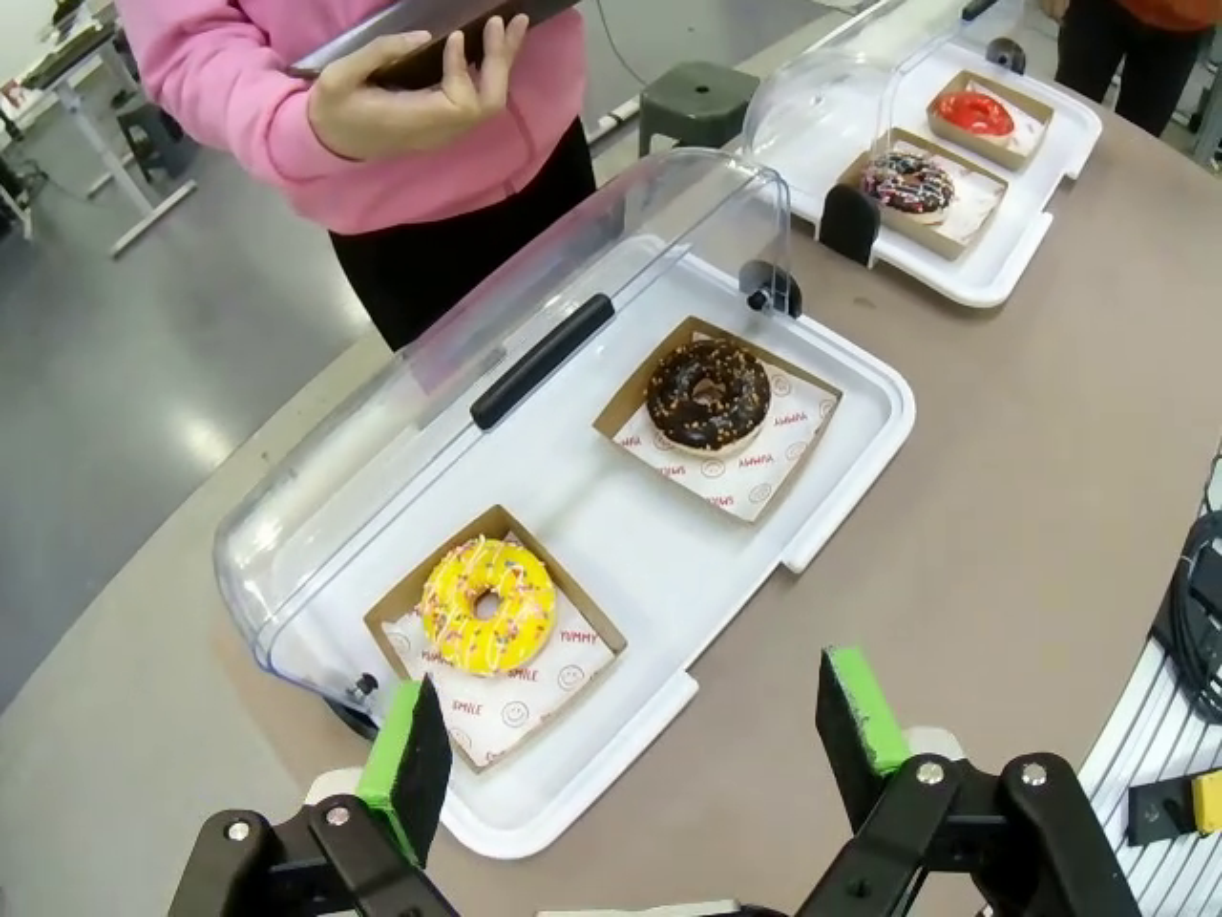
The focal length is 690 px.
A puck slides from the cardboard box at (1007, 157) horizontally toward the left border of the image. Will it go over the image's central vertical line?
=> Yes.
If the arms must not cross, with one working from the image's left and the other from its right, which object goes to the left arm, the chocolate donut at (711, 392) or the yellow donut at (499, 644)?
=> The yellow donut.
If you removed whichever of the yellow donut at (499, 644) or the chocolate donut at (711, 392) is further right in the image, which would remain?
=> The yellow donut.
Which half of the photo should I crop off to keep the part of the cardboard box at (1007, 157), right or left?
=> Left.
